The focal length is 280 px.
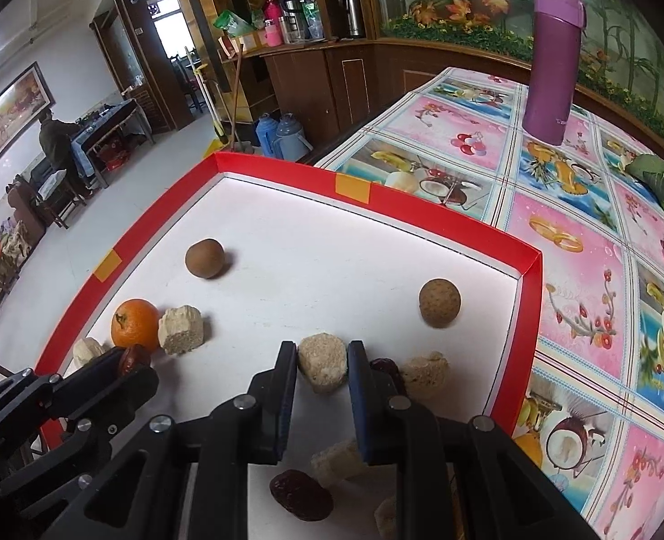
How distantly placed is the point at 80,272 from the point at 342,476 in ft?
7.83

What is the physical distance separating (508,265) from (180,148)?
300.4 centimetres

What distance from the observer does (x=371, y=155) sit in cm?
23.5

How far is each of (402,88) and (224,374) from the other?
4.567 feet

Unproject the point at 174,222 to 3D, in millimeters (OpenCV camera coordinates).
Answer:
(-131, -41, 205)

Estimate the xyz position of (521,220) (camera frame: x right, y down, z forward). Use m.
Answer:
(0.148, -0.039, 0.179)

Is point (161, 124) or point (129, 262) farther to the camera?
point (161, 124)

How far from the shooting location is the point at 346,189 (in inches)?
6.98

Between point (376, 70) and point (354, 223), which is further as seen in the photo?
point (376, 70)

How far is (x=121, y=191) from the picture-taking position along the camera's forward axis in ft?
6.95

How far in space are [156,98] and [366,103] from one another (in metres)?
2.90

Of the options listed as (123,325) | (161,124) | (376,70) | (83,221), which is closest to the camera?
(123,325)

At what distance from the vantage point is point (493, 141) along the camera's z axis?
0.25 m

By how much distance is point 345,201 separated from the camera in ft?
0.60

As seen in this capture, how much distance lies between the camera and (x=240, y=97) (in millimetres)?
1611

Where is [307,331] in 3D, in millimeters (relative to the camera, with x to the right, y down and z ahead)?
(-12, 32, 141)

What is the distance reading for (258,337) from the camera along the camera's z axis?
141 millimetres

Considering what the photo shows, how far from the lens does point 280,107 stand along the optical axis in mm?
1442

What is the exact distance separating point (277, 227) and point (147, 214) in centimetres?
10.8

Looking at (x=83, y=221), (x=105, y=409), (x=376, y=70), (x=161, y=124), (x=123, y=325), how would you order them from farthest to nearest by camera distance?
1. (x=161, y=124)
2. (x=83, y=221)
3. (x=376, y=70)
4. (x=123, y=325)
5. (x=105, y=409)

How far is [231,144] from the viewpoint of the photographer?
1.68m

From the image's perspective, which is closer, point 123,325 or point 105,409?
point 105,409

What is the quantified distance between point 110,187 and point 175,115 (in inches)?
47.26
